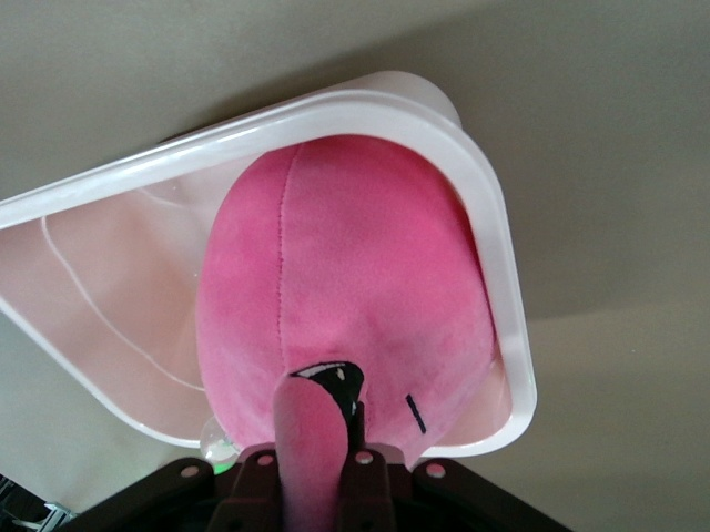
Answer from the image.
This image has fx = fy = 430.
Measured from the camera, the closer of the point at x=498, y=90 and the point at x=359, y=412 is the point at x=359, y=412.
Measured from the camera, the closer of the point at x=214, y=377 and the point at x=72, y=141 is the point at x=214, y=377.
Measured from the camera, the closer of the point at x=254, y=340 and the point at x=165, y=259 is the point at x=254, y=340.
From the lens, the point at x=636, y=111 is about 25.5 cm away.
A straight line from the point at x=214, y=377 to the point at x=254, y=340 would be 3.0 cm long.
